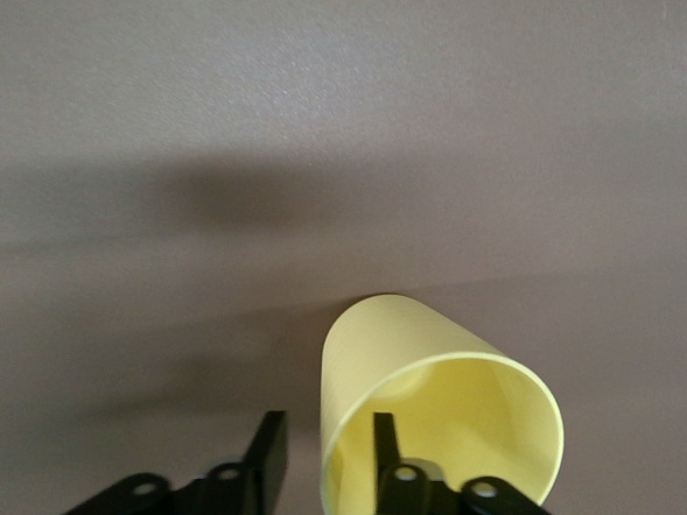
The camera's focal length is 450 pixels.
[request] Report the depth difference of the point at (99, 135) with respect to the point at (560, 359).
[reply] -5.8 centimeters
